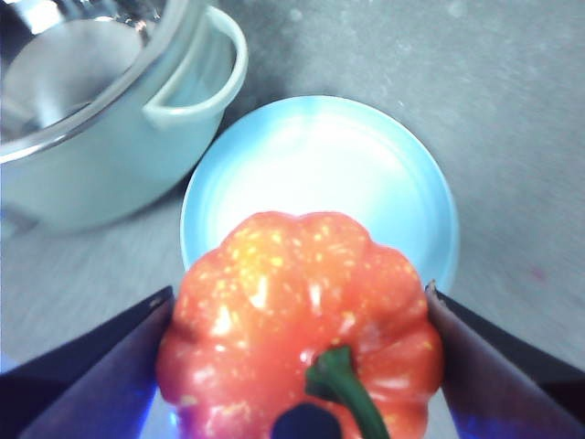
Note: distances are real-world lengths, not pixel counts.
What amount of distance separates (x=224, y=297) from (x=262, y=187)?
237 millimetres

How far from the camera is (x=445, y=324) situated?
110 millimetres

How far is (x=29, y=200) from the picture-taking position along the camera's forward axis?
22.8 centimetres

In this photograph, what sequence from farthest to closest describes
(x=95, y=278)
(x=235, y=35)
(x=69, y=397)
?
(x=95, y=278)
(x=235, y=35)
(x=69, y=397)

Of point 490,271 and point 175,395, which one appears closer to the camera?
point 175,395

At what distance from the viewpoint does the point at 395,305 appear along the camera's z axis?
103mm

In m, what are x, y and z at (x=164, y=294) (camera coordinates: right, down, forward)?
(-0.040, 0.023, 0.122)

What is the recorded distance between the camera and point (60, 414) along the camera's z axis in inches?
2.86

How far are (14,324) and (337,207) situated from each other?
25.8 cm

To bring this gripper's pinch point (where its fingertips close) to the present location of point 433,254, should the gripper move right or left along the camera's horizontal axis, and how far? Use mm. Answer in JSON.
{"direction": "right", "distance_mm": 101}

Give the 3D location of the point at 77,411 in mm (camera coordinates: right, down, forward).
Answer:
(-41, 36, 77)

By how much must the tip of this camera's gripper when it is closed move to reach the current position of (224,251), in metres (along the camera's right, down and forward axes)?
(-0.019, -0.017, -0.027)

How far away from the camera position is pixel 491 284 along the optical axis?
319mm

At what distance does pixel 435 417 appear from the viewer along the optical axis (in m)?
0.295

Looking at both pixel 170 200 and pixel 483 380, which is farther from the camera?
pixel 170 200

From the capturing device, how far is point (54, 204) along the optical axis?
0.240 m

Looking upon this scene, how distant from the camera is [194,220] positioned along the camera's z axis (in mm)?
309

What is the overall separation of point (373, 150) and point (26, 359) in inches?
11.99

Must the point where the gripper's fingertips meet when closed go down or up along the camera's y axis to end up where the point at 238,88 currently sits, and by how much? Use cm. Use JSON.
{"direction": "up", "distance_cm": 9.7}

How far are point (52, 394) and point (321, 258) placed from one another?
0.200 feet

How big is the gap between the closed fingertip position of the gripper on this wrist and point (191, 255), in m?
0.183

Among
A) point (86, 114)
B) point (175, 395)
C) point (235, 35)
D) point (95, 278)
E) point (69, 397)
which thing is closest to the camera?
point (69, 397)

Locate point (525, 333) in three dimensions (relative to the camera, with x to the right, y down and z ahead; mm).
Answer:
(169, 86, 311)

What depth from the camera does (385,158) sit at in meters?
0.333

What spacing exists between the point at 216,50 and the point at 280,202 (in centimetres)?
12.5

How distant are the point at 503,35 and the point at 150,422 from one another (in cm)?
42.8

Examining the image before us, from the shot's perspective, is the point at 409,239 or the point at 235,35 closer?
the point at 235,35
